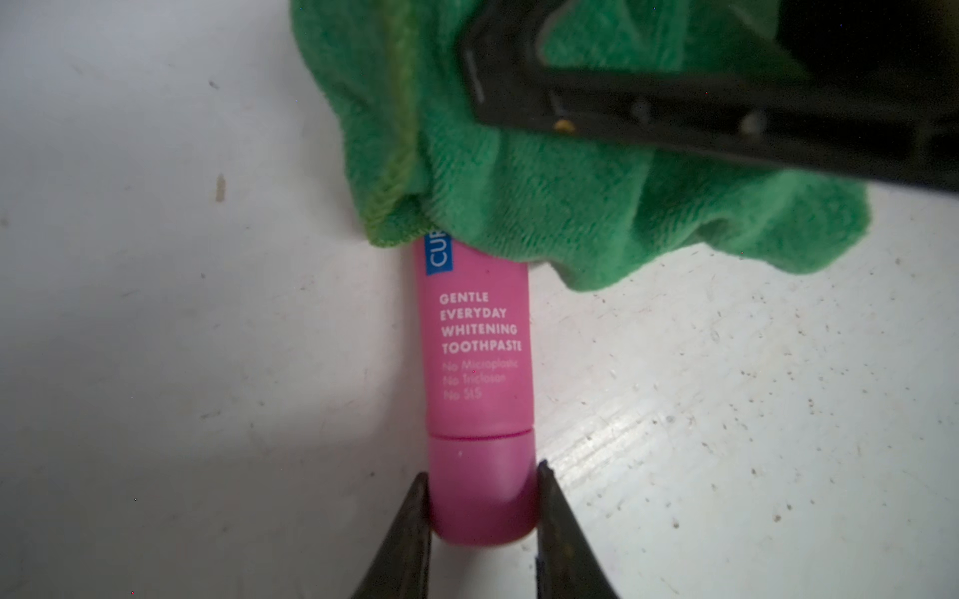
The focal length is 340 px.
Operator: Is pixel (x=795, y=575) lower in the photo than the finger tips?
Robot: yes
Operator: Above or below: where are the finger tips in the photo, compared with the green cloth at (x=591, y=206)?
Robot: below
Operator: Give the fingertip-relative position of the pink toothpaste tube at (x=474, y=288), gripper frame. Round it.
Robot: left 0 in / up 2 in / forward 1 in
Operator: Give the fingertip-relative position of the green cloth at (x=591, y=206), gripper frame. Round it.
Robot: right 1 in / up 3 in / forward 0 in
